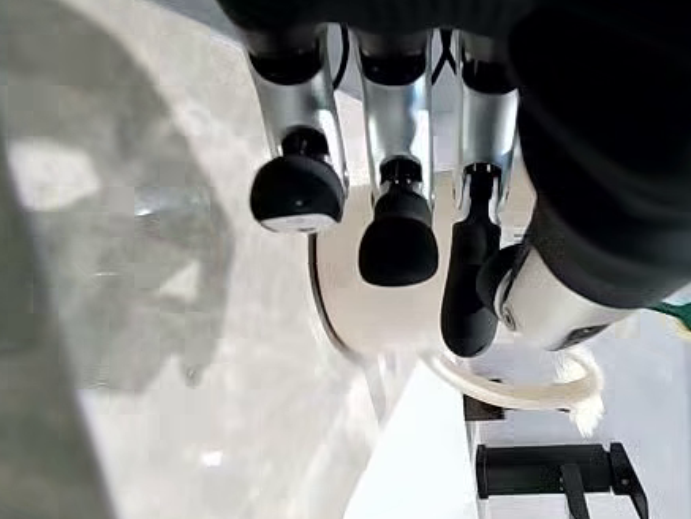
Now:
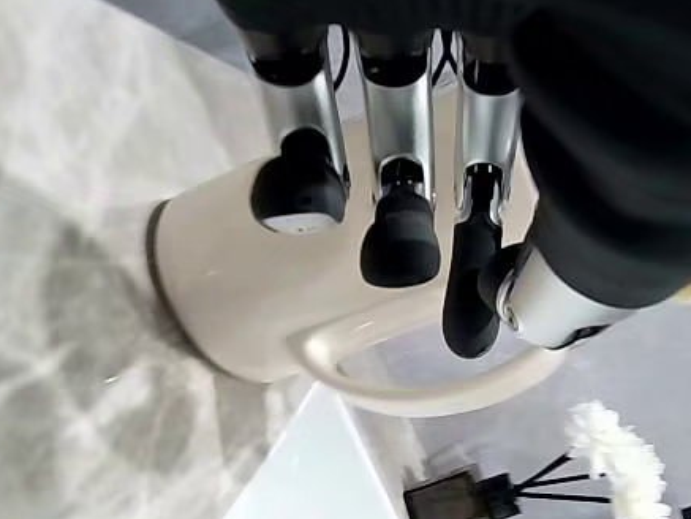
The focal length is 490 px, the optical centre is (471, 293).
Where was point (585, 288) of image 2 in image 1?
on the gripper
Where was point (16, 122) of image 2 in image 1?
hidden
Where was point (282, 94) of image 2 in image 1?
on the gripper
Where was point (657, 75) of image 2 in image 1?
on the gripper
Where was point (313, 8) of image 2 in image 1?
on the gripper
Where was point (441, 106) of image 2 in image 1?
hidden
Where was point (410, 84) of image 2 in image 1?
on the gripper
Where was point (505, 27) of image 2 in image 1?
on the gripper
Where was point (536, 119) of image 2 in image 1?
on the gripper
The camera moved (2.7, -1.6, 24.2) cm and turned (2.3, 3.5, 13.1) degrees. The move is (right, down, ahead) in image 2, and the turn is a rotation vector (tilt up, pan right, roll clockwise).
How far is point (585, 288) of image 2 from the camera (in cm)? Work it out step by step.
In image 1: it moves with the camera, so can't triangulate
Depth ≈ 8.4 cm
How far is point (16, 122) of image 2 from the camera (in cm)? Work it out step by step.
In image 1: hidden, so can't triangulate
Depth ≈ 12.6 cm
